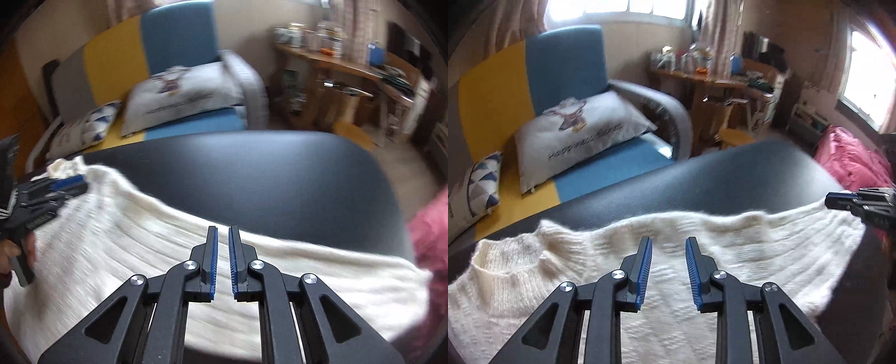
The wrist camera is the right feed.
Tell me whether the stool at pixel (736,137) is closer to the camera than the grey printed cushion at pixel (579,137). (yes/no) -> no
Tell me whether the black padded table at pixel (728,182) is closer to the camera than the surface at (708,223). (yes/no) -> no
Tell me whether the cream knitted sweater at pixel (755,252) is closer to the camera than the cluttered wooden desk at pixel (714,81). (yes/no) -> yes
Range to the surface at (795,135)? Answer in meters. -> 1.785 meters
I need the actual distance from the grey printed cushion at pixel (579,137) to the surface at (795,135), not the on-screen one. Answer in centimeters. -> 249.4 centimeters
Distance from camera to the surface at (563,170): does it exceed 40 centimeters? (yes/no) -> yes
